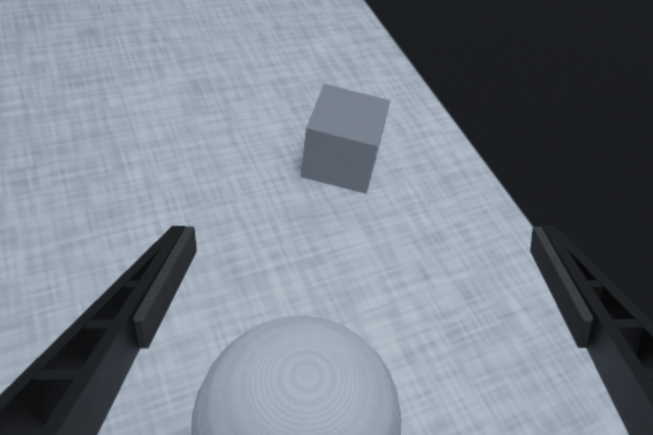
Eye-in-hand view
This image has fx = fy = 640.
In the photo, pixel (x=319, y=434) is found to the left of the gripper.
In the plane perpendicular to the gripper's axis, the tool must move to align with the ball by 1.9 cm left and 5.9 cm down.
To grasp pixel (x=98, y=285), the jaws have to slide left.
